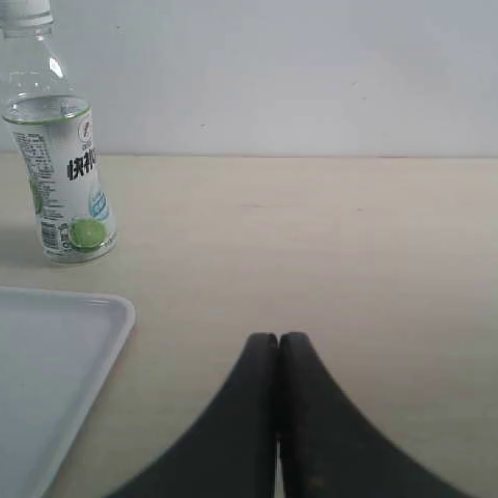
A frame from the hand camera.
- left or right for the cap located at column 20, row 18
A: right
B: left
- B: left
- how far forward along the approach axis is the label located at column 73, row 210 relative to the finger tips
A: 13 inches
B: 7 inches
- A: 13 inches
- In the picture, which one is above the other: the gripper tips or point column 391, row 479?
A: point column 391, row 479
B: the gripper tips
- B: the gripper tips
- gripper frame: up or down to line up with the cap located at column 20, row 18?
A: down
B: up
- B: up
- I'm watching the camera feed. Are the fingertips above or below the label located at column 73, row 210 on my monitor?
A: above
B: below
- B: below
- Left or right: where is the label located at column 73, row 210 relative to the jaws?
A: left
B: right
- A: left
